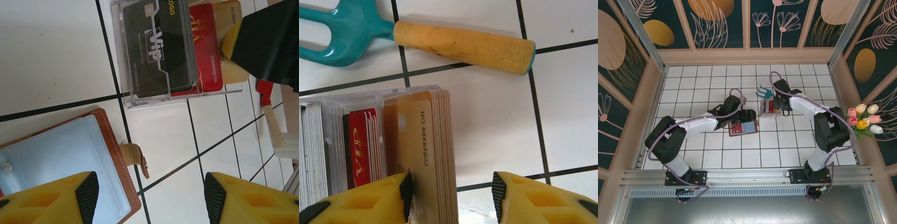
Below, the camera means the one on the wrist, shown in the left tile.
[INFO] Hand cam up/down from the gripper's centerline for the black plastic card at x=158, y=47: up
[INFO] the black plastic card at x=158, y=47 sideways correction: 0.3 inches right
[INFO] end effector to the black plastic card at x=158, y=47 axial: 4.6 inches
